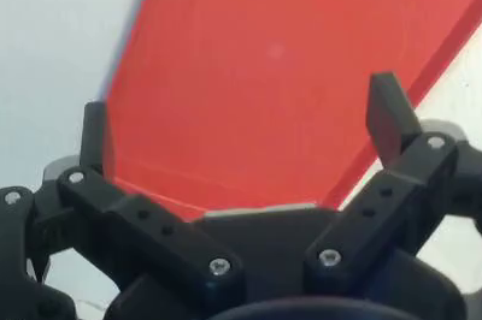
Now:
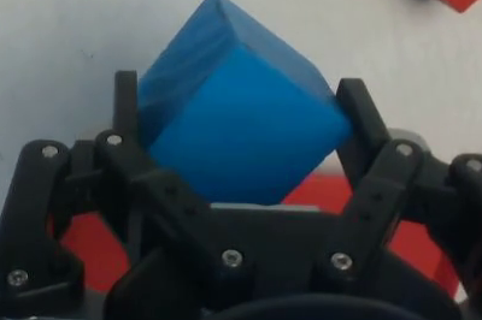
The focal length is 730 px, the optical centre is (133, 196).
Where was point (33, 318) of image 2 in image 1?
moved
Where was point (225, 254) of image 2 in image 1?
moved
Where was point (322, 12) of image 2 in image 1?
out of view
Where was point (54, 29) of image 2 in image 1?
out of view
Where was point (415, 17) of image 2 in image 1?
out of view
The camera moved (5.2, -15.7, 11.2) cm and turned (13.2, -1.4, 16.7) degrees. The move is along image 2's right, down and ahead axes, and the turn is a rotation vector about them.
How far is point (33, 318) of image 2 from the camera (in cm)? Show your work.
Match in image 1: it moved, so can't triangulate
Depth: about 14.6 cm
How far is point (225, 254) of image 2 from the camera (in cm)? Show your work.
Match in image 1: it moved, so can't triangulate
Depth: about 13.5 cm
